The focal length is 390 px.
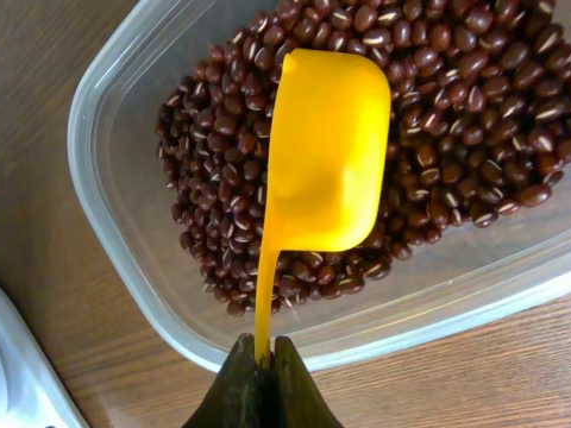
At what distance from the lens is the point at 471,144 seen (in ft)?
0.394

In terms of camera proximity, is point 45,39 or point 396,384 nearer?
point 396,384

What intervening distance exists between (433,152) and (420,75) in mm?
24

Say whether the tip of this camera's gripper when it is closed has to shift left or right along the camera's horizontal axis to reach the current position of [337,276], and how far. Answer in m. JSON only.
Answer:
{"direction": "right", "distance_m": 0.022}

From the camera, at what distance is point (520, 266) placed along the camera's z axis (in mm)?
158

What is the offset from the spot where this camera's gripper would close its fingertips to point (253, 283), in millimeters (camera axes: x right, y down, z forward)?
(-8, -9, 46)

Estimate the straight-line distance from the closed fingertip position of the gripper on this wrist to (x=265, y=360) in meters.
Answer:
0.014

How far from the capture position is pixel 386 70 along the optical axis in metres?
0.118

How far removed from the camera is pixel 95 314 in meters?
0.258

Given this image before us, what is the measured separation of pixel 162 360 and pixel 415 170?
203 millimetres

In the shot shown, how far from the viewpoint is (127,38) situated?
0.361 ft

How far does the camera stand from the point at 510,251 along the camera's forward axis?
0.158 metres

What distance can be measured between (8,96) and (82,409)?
0.234m

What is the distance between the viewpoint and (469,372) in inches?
6.97

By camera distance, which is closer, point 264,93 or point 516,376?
point 264,93

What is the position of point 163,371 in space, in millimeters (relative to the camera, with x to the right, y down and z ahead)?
(-80, 103, 249)

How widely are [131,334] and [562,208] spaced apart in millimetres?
244

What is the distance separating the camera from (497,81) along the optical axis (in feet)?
0.365

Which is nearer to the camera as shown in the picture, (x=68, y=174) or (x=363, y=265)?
(x=363, y=265)

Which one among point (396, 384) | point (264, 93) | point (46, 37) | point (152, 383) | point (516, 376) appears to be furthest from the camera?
point (152, 383)

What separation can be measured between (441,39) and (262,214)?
7.7 cm

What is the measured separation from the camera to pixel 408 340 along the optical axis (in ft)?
0.343

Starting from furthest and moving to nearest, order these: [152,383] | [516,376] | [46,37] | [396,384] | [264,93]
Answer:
[152,383] > [46,37] > [396,384] > [516,376] > [264,93]

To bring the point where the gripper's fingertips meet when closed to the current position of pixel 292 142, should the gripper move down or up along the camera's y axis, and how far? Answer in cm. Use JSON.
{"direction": "up", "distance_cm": 5.4}

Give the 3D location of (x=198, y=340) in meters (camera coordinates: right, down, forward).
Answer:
(-0.030, 0.044, 0.132)

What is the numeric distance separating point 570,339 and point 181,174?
16.9cm

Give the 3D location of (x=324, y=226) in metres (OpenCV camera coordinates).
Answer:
(0.010, 0.003, 0.102)
